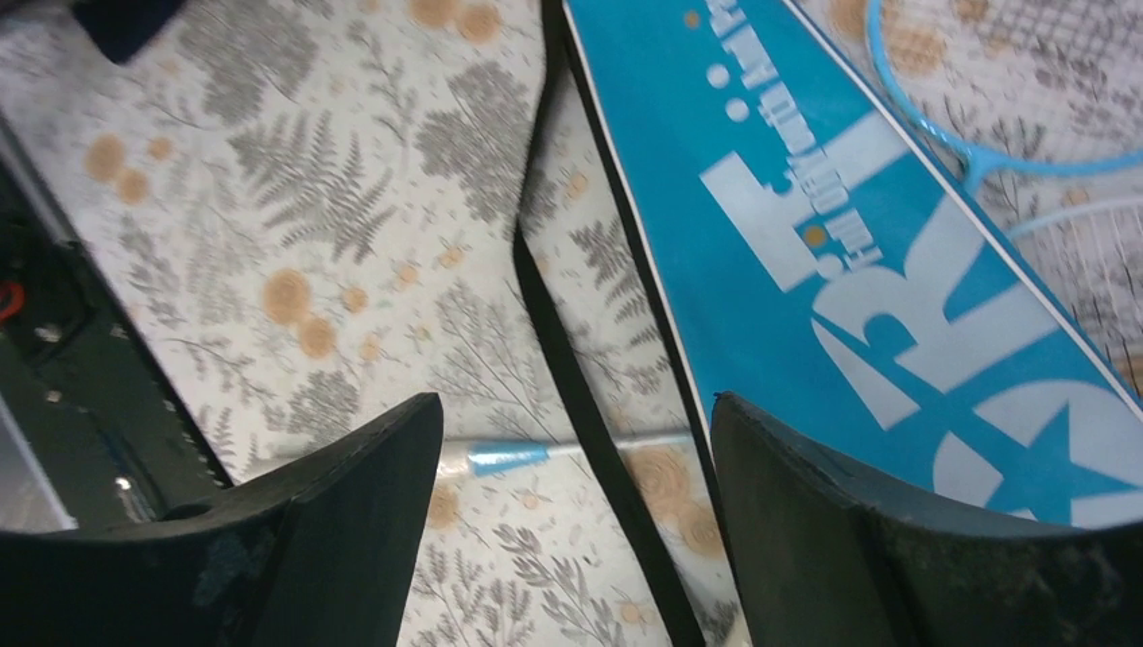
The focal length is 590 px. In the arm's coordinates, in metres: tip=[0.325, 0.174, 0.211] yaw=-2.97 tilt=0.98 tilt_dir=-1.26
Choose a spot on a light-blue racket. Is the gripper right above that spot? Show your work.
Light-blue racket: pixel (1010, 74)
Where the gripper would land: (649, 392)
Error right in the image ≈ 0.210 m
Error up in the image ≈ 0.179 m
Image right, in the arm's axes = (cos(yaw), sin(yaw)) = (cos(-2.97), sin(-2.97)) = (-0.985, -0.171)
Image up, in the arm's axes = (-sin(yaw), cos(yaw)) = (0.171, -0.985)
Move = error right · image right + error up · image up = 0.210 · (-0.985, -0.171) + 0.179 · (0.171, -0.985) = (-0.176, -0.212) m
New position = tip + move = (0.325, 0.174) + (-0.176, -0.212) = (0.149, -0.038) m
Length of the move = √((-0.176)² + (-0.212)²) = 0.276 m
Lined up (within 0.02 m)? 0.276 ≥ 0.02, so no
